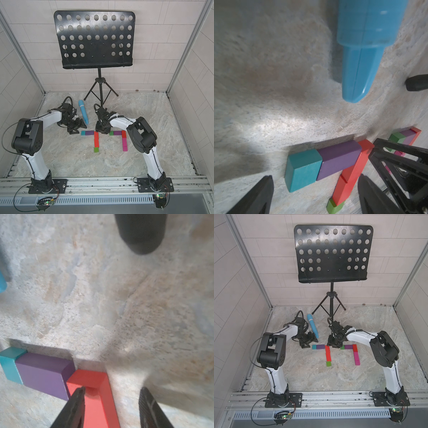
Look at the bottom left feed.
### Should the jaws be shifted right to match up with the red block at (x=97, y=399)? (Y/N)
N.

